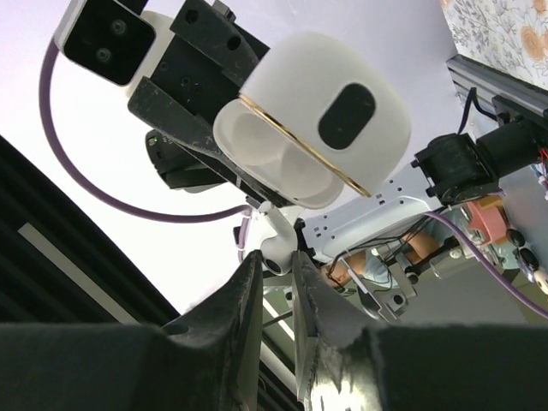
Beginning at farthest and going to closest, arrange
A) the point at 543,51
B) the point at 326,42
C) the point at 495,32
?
the point at 495,32 > the point at 543,51 > the point at 326,42

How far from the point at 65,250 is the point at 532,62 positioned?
2368 millimetres

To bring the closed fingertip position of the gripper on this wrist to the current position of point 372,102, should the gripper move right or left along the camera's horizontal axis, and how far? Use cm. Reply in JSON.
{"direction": "right", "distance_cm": 2.6}

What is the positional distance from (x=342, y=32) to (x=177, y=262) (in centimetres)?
70.5

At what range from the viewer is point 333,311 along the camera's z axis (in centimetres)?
8.2

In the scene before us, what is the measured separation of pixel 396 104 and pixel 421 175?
42.9cm

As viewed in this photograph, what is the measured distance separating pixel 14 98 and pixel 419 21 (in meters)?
0.855

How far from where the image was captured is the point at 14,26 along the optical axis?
732 millimetres

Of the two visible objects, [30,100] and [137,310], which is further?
[137,310]

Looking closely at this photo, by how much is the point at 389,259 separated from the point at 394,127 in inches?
35.99

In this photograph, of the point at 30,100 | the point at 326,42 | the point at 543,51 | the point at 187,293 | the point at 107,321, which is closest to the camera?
the point at 326,42

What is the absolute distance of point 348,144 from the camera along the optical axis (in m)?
0.107

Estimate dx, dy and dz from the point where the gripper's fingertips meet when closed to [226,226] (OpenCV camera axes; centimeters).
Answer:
(-12.3, 3.4, 80.5)

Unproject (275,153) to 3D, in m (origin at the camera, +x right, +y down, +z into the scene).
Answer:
(0.001, -0.019, 0.133)

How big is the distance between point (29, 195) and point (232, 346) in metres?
2.495

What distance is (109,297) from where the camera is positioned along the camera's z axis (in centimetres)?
228.9

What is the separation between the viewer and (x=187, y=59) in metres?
0.209

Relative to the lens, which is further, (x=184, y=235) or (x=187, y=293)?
(x=187, y=293)

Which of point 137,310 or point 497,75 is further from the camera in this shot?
point 137,310

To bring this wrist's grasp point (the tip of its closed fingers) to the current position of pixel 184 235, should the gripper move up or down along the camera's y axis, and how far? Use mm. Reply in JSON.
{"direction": "down", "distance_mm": 60}

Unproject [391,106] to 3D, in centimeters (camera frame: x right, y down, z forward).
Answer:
(3.4, -2.9, 10.6)

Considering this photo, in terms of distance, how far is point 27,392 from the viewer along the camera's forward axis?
30mm

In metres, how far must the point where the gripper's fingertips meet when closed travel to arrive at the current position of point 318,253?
0.397

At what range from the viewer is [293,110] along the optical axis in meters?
0.104

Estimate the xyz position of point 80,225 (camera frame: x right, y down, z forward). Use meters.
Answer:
(-1.191, 0.124, 2.295)

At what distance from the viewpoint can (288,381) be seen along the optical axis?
3.607m

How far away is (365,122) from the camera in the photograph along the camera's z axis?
0.105 meters
